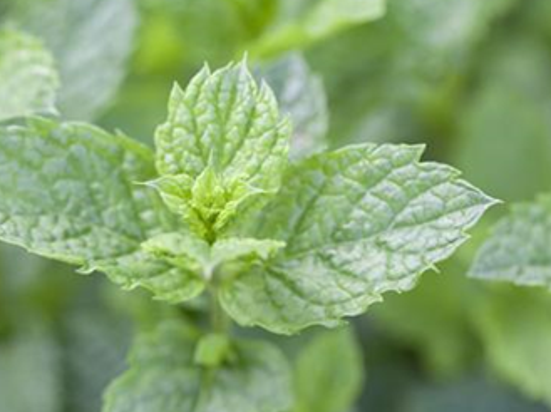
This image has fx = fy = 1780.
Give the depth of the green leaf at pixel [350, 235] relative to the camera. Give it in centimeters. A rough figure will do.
29 cm
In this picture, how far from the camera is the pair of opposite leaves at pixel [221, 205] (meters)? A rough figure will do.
0.28 m
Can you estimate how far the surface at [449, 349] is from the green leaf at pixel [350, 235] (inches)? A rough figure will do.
4 in
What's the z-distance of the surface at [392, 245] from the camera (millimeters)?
282 mm
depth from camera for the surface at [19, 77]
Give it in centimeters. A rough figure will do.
32 cm
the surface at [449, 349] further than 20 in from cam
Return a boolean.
false
